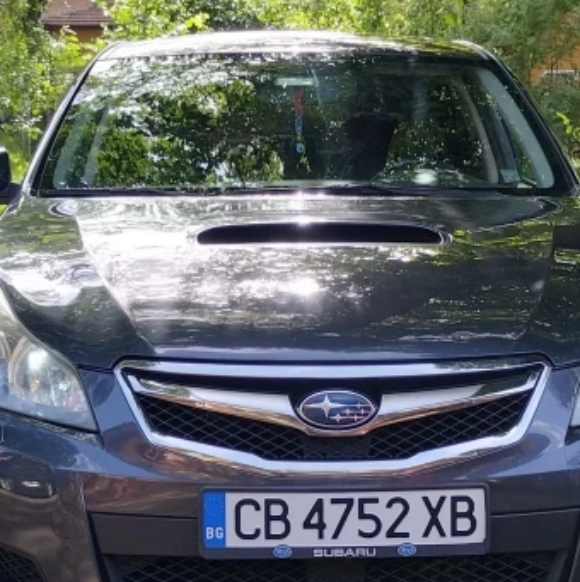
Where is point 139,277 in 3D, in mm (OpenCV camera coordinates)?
(-354, -33, 3445)

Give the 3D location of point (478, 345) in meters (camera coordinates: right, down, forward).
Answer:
(0.40, 0.12, 3.13)

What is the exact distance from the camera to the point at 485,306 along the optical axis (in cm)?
327

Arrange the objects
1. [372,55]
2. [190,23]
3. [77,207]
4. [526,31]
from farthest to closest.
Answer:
[526,31]
[190,23]
[372,55]
[77,207]

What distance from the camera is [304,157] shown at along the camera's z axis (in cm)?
449

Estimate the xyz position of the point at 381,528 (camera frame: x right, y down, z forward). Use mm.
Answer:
(186, 480, 3024)

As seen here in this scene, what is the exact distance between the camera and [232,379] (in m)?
3.08

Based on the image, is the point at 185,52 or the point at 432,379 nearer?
the point at 432,379

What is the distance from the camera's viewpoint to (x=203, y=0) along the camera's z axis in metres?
13.0

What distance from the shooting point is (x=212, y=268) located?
11.4 feet

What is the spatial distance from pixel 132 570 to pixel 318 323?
0.65 meters

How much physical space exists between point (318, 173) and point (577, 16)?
1655cm

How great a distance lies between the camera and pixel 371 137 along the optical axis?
4.57 metres

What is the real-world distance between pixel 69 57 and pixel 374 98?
10.3 meters

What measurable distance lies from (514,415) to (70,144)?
2052 millimetres

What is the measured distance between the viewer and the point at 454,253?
361 centimetres

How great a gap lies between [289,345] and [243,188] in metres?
1.30

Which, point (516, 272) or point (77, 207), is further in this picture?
point (77, 207)

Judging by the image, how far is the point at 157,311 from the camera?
3253 mm

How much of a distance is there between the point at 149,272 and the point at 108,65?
5.88ft

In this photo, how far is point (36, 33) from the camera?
25.9m

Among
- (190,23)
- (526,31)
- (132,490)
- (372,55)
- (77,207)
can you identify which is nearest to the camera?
(132,490)

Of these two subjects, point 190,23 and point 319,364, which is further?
point 190,23
